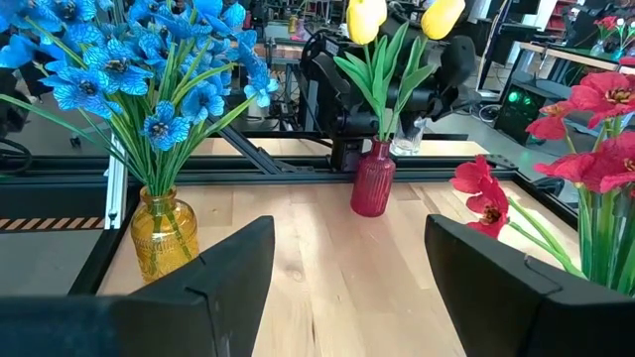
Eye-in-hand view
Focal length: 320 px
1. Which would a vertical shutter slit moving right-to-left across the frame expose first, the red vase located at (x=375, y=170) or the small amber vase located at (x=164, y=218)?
The red vase.
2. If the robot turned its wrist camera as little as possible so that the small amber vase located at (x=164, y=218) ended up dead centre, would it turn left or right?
Left.
